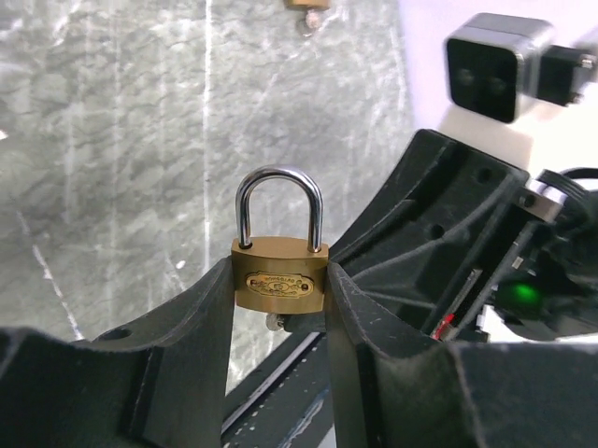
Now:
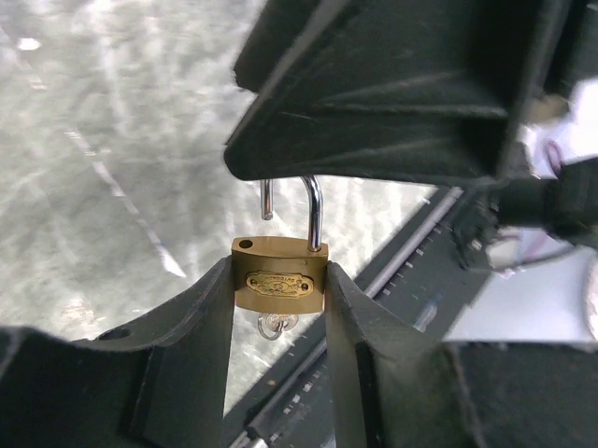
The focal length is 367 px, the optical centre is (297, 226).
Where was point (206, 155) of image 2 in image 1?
[139, 248]
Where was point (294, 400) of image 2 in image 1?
out of view
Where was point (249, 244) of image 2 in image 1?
moved
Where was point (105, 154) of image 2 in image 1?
[44, 238]
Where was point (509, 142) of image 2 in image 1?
moved
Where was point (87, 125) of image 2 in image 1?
[34, 211]
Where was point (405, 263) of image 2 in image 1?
[301, 358]
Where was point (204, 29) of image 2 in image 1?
[160, 142]
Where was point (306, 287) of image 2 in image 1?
moved
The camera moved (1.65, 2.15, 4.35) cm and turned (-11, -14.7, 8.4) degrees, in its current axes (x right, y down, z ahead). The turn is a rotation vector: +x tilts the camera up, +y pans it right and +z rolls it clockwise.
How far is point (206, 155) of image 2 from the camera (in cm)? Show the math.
Same point in image 1: (139, 248)
Lens distortion: small
Without the rotation = (139, 248) rotated by (11, 14.7, -8.4) degrees = (241, 193)
Disparity in y = 193 - 155 = 38 px
Pixels from centre = 193 - 226 = -33 px
Depth = (focal length * move down - pixels from centre * move ahead) / disparity = (367 * 2.15 - (-33) * 4.35) / 38 = (789.05 - (-143.55)) / 38 = 932.6 / 38 = 24.5 cm
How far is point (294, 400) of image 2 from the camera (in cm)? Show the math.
Same point in image 1: out of view, so can't triangulate
Depth by eye ~ 30.2 cm
